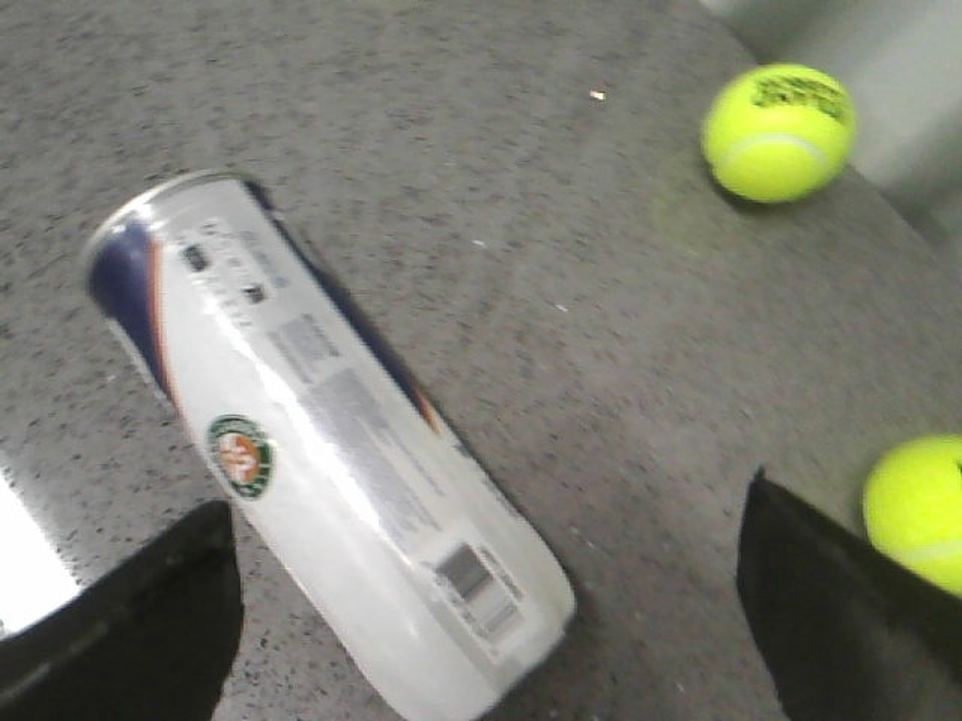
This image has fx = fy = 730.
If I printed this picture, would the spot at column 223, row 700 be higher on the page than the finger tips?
no

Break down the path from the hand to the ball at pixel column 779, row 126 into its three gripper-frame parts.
134 mm to the right, 46 mm up, 245 mm forward

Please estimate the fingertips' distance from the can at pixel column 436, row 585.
115 mm

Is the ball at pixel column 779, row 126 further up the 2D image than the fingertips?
yes

